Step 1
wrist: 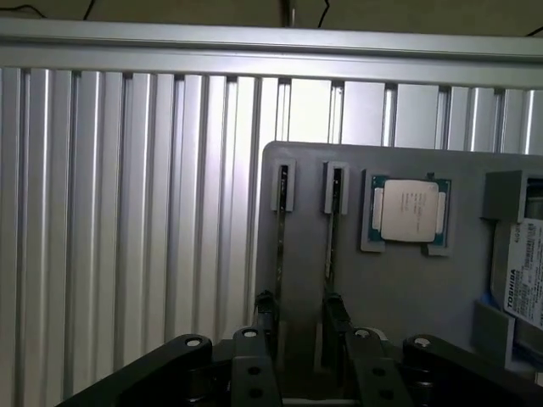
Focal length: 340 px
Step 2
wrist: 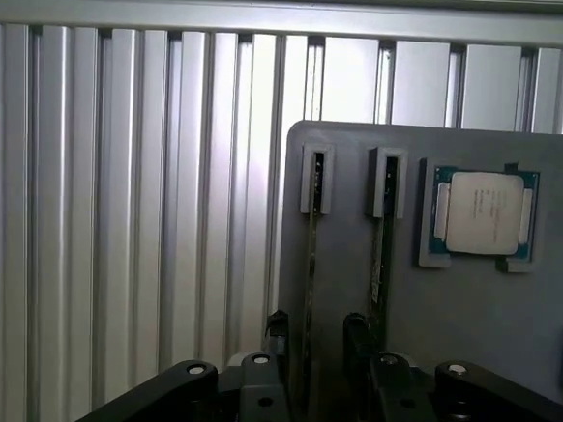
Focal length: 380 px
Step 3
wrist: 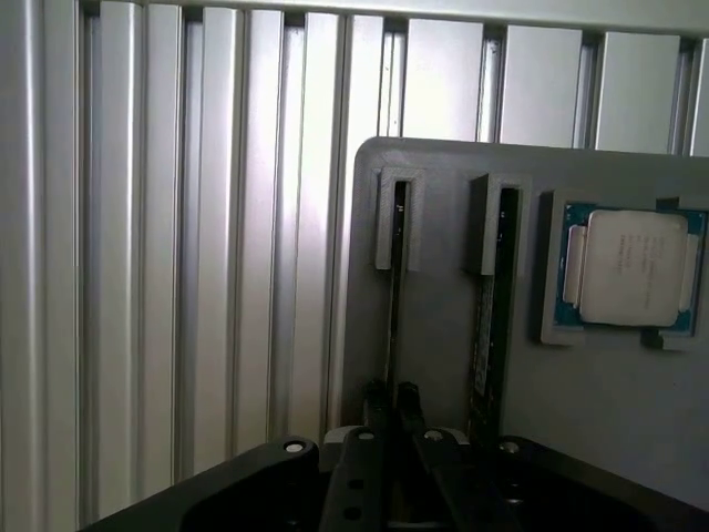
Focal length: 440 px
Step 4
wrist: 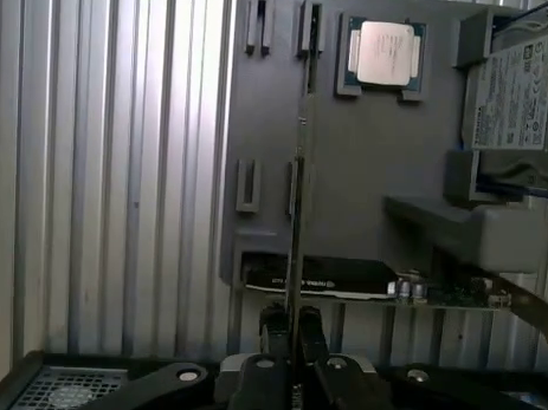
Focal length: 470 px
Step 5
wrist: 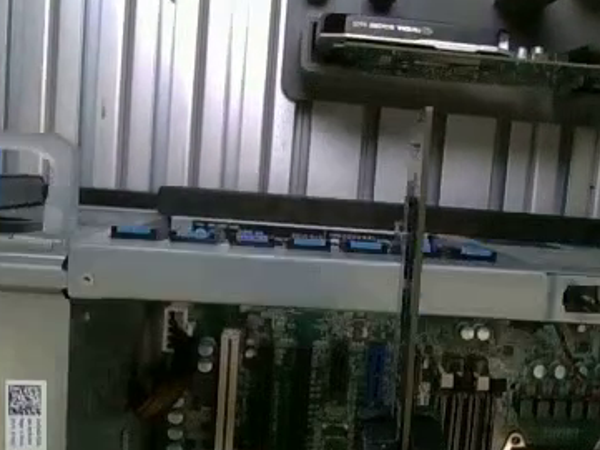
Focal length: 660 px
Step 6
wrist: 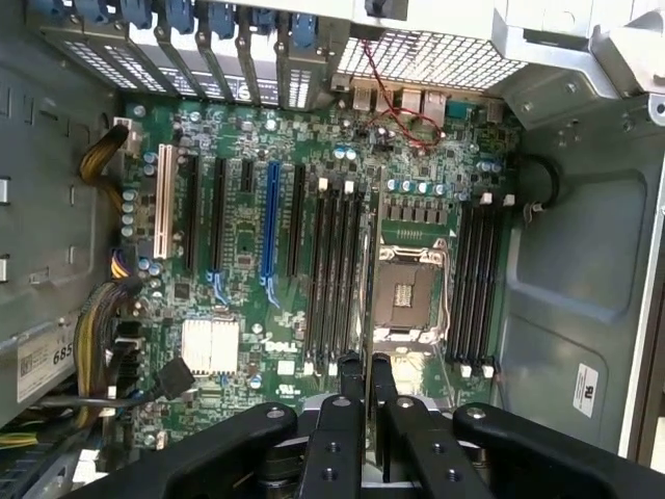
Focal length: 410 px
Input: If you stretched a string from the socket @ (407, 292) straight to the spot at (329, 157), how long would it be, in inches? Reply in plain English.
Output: The actual distance between the socket @ (407, 292) and the spot at (329, 157) is close to 5.1 inches.
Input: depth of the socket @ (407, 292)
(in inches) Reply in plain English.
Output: The camera's distance to the socket @ (407, 292) comes out to 13.7 inches.
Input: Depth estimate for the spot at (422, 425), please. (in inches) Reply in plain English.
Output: The photo places the spot at (422, 425) at a depth of 3.9 inches.
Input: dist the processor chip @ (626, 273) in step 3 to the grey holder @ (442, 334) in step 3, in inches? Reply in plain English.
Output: The vector from the processor chip @ (626, 273) in step 3 to the grey holder @ (442, 334) in step 3 has a length of 2.8 inches.
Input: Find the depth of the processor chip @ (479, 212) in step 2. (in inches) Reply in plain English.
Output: The estimated depth of the processor chip @ (479, 212) in step 2 from the camera is 7.6 inches.
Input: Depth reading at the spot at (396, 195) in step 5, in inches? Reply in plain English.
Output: The depth of the spot at (396, 195) in step 5 is 15.1 inches.
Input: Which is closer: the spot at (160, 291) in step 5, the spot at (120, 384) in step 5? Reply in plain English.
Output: Depth-wise, of the spot at (160, 291) in step 5 and the spot at (120, 384) in step 5, the nearer is the spot at (160, 291) in step 5.
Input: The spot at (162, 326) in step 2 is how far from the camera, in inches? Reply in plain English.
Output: Relative to the camera, the spot at (162, 326) in step 2 sits at a depth of 8.8 inches.
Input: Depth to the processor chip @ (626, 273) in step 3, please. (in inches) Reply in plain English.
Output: From the lens, the processor chip @ (626, 273) in step 3 is about 6.2 inches away.
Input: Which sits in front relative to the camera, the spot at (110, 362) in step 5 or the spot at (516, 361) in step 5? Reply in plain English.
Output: Between the spot at (110, 362) in step 5 and the spot at (516, 361) in step 5, the one that comes first in depth is the spot at (110, 362) in step 5.
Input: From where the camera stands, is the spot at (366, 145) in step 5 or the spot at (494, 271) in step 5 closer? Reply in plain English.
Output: Of the spot at (366, 145) in step 5 and the spot at (494, 271) in step 5, the one in front from the camera's view is the spot at (494, 271) in step 5.
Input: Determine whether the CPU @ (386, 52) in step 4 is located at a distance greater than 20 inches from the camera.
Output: Nope.
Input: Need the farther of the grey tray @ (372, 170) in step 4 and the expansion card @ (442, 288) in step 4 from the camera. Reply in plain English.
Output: Comparing the grey tray @ (372, 170) in step 4 with the expansion card @ (442, 288) in step 4, the object at greater depth is the grey tray.
